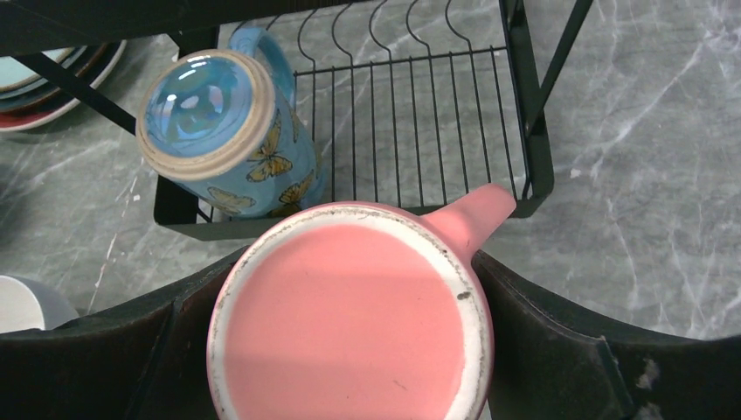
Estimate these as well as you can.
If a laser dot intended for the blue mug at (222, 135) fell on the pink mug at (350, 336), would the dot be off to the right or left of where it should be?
Right.

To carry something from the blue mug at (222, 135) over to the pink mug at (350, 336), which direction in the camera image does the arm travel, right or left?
Right.

